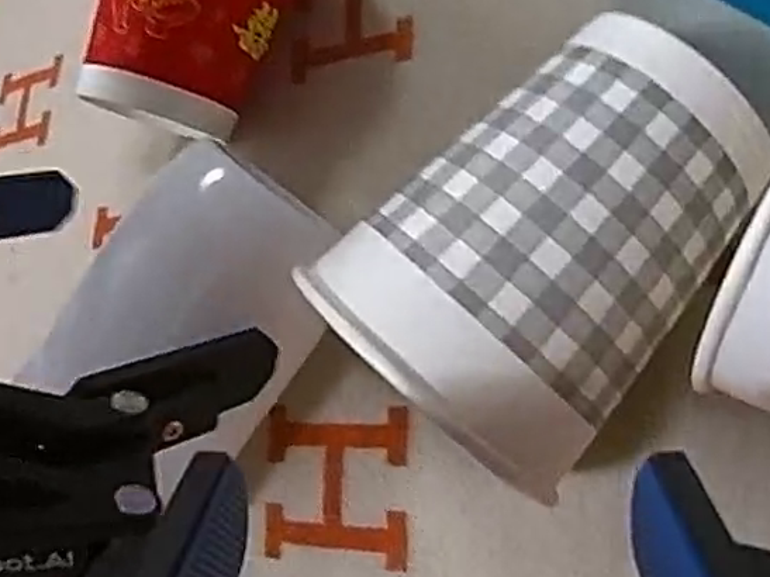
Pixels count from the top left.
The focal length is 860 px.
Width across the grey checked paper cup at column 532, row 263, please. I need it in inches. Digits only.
2.1
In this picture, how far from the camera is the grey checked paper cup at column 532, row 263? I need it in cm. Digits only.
14.9
